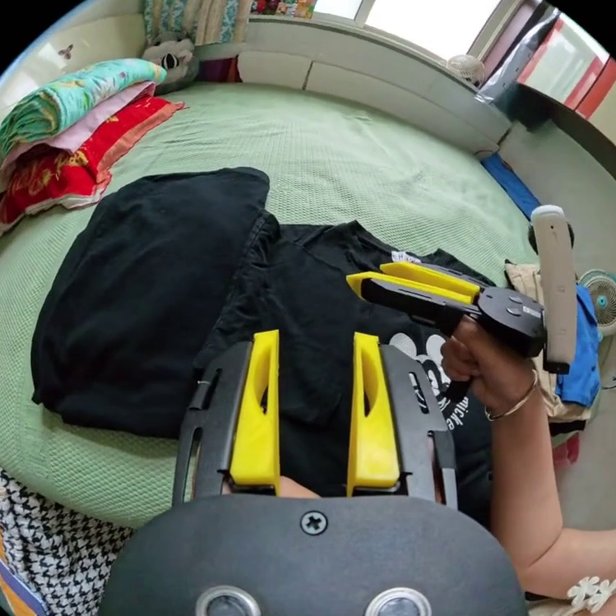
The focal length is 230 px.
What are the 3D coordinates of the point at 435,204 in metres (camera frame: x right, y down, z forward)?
(0.416, -0.364, 0.677)

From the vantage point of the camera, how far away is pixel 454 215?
2.223 feet

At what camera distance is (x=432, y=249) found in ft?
1.79

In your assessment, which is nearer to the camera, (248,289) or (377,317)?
(248,289)

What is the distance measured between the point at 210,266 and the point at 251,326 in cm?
11.5

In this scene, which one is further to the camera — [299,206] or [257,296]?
[299,206]

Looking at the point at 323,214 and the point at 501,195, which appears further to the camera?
the point at 501,195

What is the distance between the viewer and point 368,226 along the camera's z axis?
1.704 feet

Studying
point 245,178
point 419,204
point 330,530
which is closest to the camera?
point 330,530

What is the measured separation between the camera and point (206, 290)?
31.7 cm

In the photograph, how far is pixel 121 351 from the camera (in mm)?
249

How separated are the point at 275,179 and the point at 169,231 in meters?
0.30

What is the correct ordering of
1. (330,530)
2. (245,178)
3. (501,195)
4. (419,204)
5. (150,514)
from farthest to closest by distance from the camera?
(501,195), (419,204), (245,178), (150,514), (330,530)

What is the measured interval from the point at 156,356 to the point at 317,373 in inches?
8.98

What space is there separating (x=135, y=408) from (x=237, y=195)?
0.40m

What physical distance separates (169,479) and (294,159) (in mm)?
779

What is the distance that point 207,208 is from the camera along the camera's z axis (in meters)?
0.38

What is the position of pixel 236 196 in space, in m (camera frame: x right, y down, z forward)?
(-0.137, -0.218, 0.415)

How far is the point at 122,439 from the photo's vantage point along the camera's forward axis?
0.24 m

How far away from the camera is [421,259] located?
50.7cm

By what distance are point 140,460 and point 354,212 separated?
24.97 inches

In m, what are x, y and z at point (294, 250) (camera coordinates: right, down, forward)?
(-0.024, -0.105, 0.419)

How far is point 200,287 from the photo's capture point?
31.6 cm
